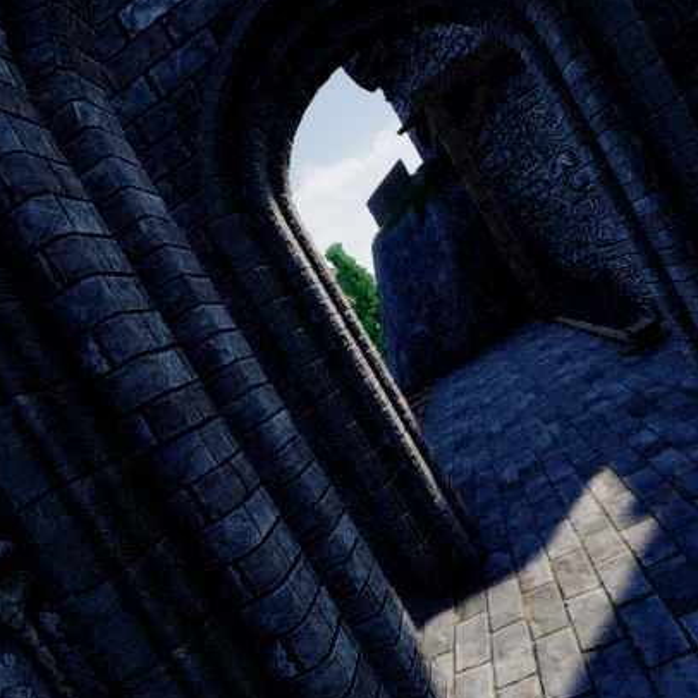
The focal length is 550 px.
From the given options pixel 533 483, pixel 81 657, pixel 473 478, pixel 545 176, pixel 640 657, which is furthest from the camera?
pixel 545 176

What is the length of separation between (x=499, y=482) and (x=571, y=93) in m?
2.71

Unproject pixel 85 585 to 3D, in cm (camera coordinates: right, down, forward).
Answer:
(-52, 47, 108)

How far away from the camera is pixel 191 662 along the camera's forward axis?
111 cm

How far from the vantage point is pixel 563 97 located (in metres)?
3.18

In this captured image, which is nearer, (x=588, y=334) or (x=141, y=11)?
(x=141, y=11)

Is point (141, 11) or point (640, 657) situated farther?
point (141, 11)

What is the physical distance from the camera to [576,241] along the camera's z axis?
12.6 meters

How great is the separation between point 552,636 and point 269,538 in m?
1.59

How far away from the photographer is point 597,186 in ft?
10.8

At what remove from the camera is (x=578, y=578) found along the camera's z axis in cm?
251

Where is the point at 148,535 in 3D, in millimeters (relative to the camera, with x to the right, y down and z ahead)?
(-425, 401, 1172)

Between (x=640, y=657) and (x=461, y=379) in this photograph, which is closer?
(x=640, y=657)

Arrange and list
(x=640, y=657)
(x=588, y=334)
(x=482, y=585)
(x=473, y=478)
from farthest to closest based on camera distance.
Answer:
(x=588, y=334) → (x=473, y=478) → (x=482, y=585) → (x=640, y=657)

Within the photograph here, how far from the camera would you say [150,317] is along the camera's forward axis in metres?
1.38

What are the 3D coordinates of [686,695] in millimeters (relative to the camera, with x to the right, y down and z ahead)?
(1072, 1099, 1642)

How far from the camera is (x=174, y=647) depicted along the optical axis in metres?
1.10

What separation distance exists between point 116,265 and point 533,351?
26.6 feet

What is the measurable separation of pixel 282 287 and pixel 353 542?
5.80 feet

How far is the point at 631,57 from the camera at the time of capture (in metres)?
2.60

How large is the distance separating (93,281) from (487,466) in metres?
4.06

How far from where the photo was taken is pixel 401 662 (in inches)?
62.3

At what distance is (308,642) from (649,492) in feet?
7.78
